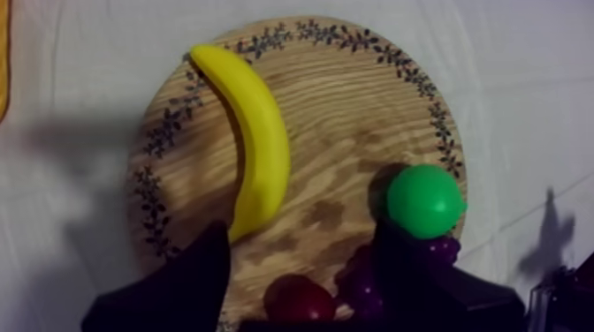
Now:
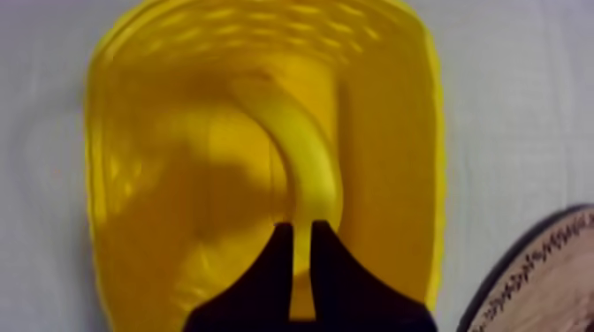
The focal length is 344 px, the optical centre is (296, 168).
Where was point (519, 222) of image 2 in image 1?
[178, 49]
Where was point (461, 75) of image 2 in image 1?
out of view
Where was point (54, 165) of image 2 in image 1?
out of view
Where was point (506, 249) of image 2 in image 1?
[164, 80]
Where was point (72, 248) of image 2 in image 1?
out of view
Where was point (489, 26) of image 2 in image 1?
out of view
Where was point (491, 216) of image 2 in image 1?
[136, 48]
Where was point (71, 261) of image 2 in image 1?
out of view
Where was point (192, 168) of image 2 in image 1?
out of view
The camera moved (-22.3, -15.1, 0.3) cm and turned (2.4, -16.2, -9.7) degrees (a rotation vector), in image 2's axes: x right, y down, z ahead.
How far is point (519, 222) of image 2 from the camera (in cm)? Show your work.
Same point in image 1: (178, 49)
Lens distortion: too large to triangulate
Estimated depth: about 28.1 cm
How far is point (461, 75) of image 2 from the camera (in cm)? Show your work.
Same point in image 1: out of view, so can't triangulate
Estimated depth: about 28.1 cm
